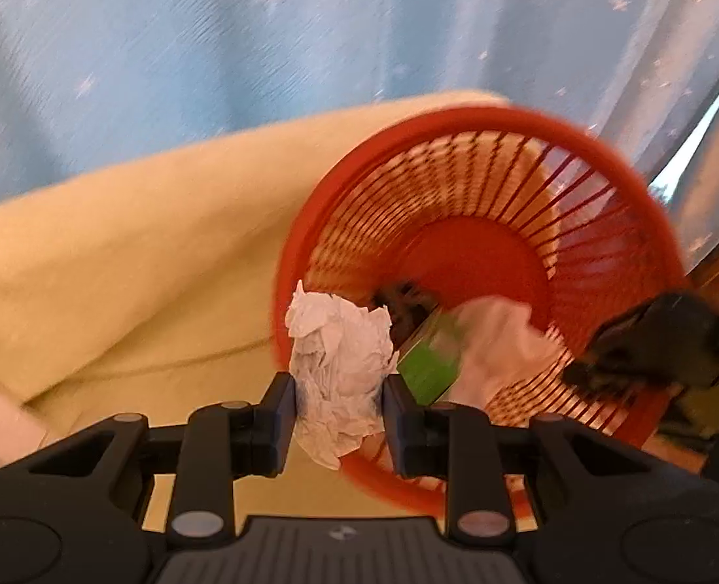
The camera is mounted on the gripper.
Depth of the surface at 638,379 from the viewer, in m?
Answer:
0.226m
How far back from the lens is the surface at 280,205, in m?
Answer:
0.307m
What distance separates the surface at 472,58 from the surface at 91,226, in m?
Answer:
0.412m
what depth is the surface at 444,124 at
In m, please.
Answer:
0.241m
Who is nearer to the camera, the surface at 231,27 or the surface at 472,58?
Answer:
the surface at 231,27
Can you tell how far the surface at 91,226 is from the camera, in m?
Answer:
0.265m
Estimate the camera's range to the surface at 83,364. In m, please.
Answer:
0.321m
